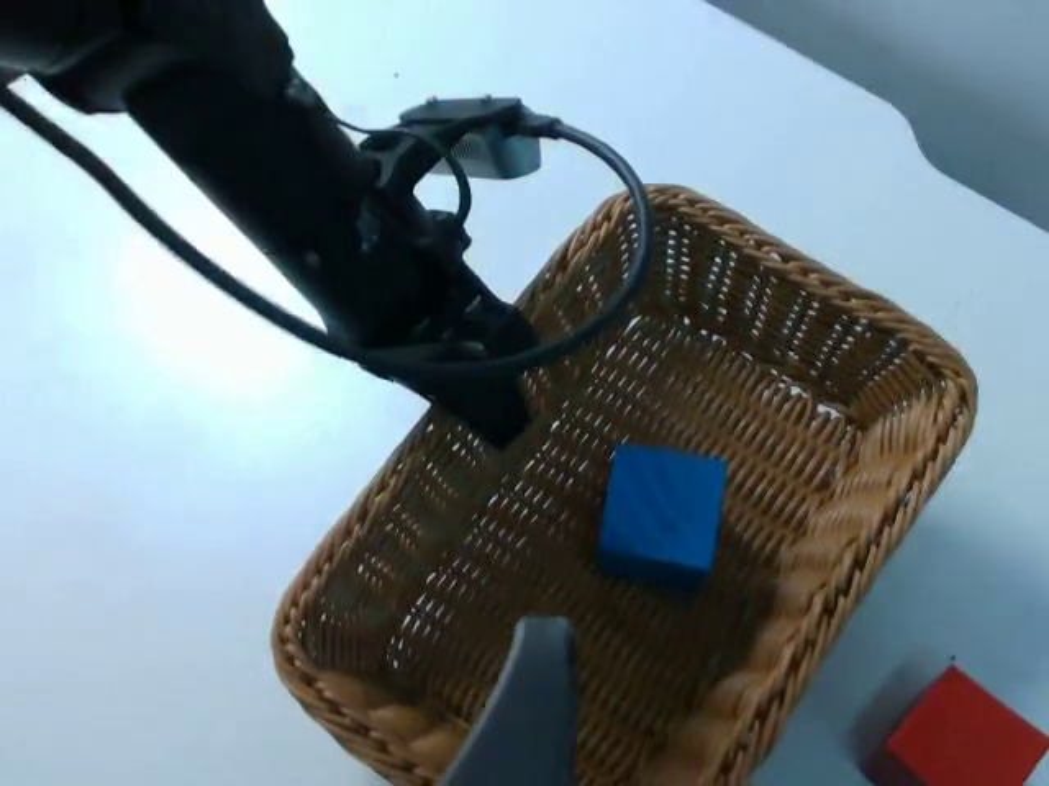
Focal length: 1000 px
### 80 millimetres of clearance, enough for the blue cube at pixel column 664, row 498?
Yes.

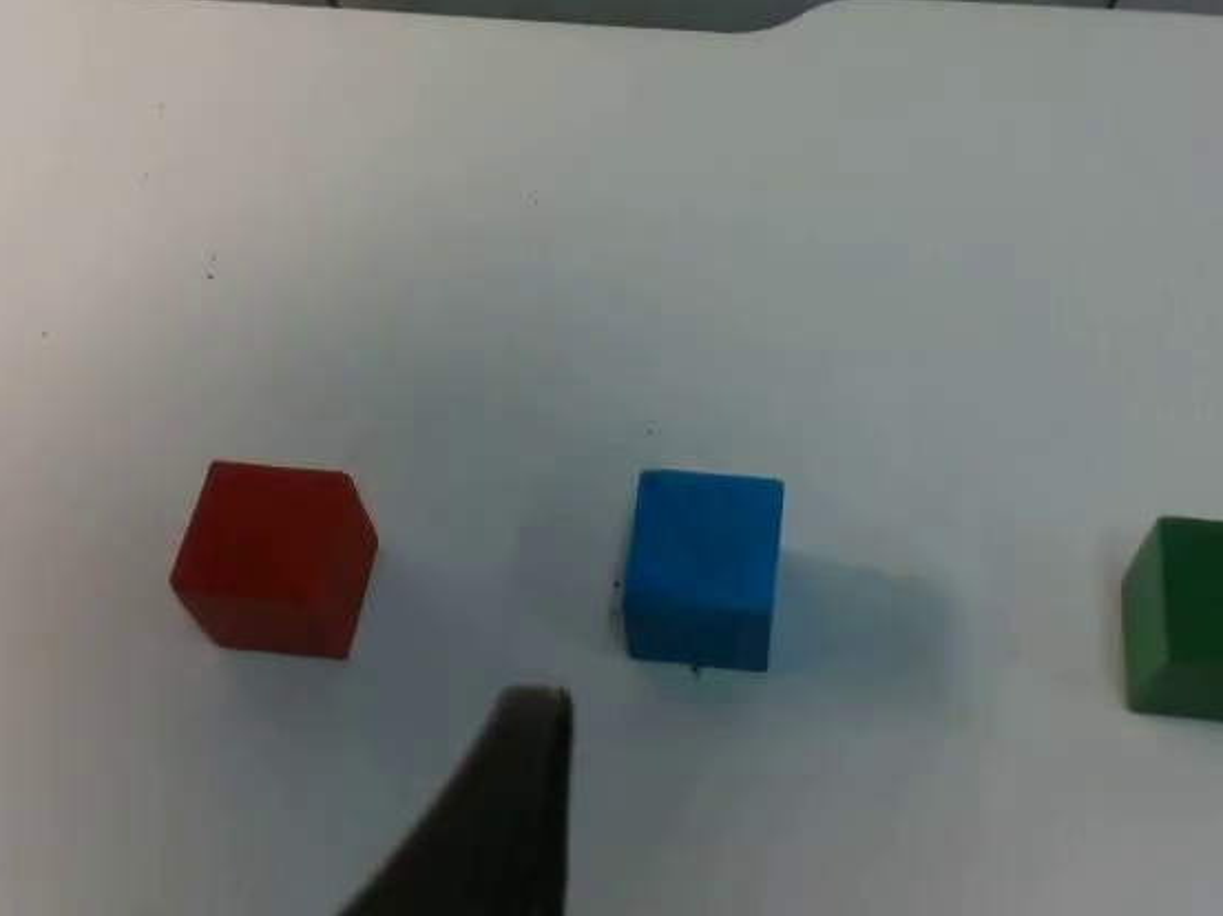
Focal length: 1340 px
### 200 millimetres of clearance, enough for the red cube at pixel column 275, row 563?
Yes.

